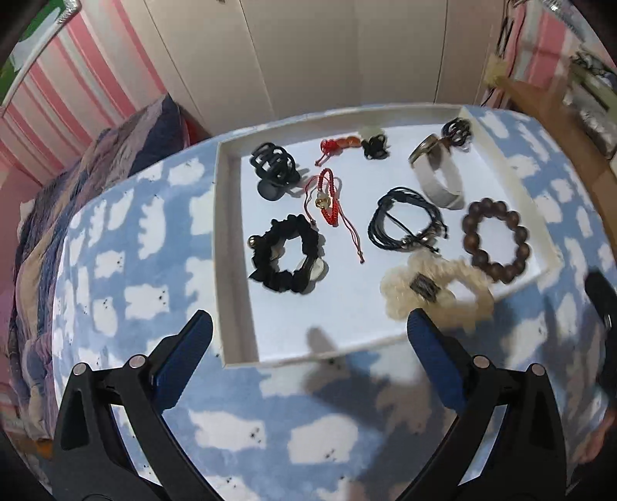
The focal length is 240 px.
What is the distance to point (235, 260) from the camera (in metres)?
0.219

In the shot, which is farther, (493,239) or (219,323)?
(493,239)

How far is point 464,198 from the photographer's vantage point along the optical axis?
0.219 metres

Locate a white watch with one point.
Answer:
(437, 177)

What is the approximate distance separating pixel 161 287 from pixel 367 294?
21.3 cm

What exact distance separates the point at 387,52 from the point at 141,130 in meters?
1.145

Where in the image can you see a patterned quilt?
[76, 200]

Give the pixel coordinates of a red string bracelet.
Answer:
[327, 198]

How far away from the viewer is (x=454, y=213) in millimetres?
214

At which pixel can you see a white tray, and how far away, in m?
[230, 247], 0.221 m

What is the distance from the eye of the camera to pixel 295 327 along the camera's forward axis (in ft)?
0.629

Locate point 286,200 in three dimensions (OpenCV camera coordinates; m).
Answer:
(-0.023, -0.047, 0.242)

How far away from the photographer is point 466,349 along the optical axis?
16.2 cm

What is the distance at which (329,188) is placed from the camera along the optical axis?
0.230 meters

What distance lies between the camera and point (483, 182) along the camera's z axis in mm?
224

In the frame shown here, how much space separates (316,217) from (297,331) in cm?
10.8

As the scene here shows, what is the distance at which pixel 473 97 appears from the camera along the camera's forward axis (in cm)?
87.9

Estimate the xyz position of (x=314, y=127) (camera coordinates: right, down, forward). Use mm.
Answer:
(7, -141, 257)

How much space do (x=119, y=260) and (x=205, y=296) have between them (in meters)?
0.158

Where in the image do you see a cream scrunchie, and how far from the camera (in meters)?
(435, 290), 0.162 meters

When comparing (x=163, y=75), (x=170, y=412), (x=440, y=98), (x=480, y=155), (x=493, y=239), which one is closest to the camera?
(x=170, y=412)

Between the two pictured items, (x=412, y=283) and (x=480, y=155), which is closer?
(x=412, y=283)

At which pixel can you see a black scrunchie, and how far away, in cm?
(285, 257), 21.8 cm
